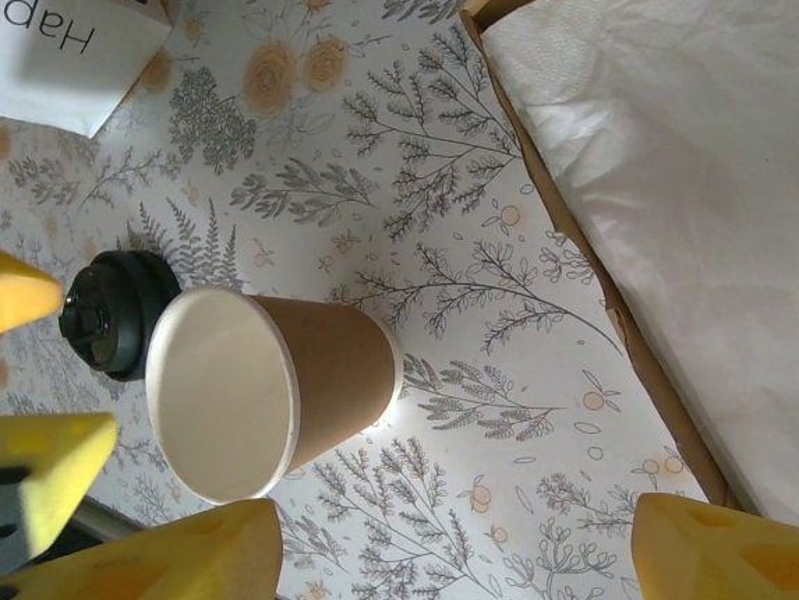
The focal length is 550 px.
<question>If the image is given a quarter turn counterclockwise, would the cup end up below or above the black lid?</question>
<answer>above</answer>
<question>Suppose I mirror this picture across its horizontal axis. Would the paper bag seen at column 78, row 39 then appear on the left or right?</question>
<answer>left</answer>
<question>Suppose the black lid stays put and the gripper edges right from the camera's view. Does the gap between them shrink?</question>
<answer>no</answer>
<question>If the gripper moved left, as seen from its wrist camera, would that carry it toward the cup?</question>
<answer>yes</answer>
